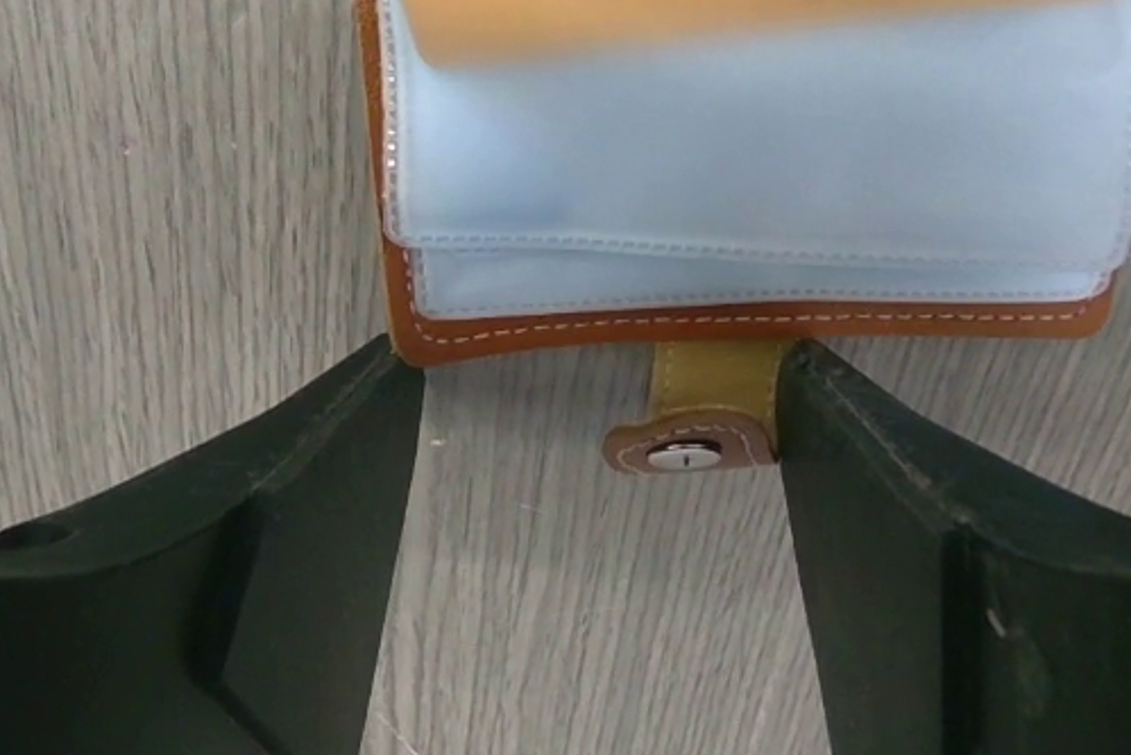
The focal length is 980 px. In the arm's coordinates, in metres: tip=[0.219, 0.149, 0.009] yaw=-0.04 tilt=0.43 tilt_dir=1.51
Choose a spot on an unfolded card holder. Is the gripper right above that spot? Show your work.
Unfolded card holder: pixel (751, 325)
Spot straight below the gripper: (592, 349)
Error right in the picture ≈ 0.022 m
Error up in the picture ≈ 0.012 m
Picture right, in the arm's axes = (cos(yaw), sin(yaw)) = (cos(-0.04), sin(-0.04)) = (0.999, -0.040)
Picture up, in the arm's axes = (-sin(yaw), cos(yaw)) = (0.040, 0.999)
Move = error right * picture right + error up * picture up = 0.022 * (0.999, -0.040) + 0.012 * (0.040, 0.999) = (0.022, 0.011) m
Target = tip + move = (0.219, 0.149) + (0.022, 0.011) = (0.241, 0.160) m
Length of the move = sqrt(0.022^2 + 0.011^2) = 0.025 m
Lined up (within 0.02 m)? 0.025 >= 0.02, so no
